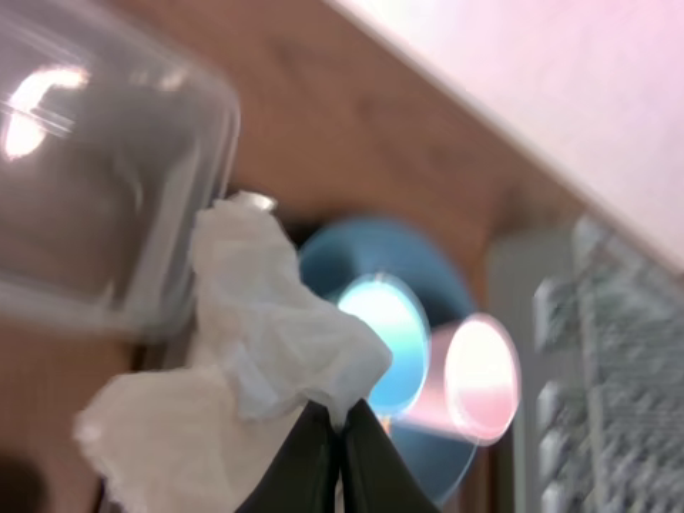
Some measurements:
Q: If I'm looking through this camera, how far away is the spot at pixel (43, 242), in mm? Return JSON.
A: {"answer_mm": 248}
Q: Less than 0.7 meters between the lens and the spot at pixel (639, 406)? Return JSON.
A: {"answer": true}
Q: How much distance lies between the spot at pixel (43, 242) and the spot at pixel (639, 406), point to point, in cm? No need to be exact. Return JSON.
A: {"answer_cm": 56}
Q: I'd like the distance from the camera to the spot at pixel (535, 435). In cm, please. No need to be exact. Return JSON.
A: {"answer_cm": 40}
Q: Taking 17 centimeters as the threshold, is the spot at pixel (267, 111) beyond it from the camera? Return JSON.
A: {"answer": true}
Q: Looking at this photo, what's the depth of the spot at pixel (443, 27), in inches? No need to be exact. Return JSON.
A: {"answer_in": 18}
